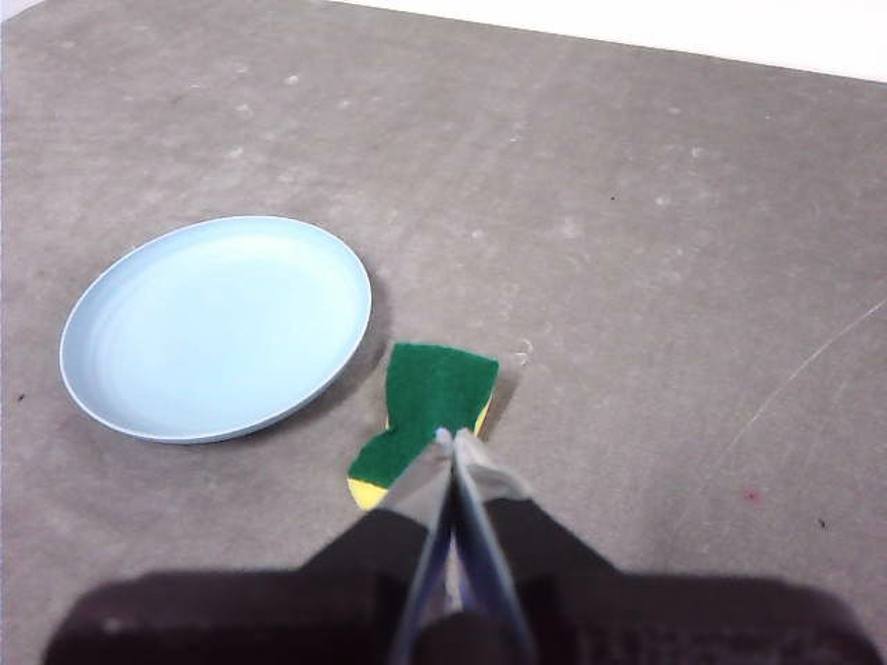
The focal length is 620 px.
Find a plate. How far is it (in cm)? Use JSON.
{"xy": [229, 319], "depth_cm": 43.8}
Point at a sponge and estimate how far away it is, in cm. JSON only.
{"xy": [438, 387], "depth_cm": 36.1}
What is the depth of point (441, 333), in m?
0.435
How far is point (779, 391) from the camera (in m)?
0.395
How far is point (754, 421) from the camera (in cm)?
38.1
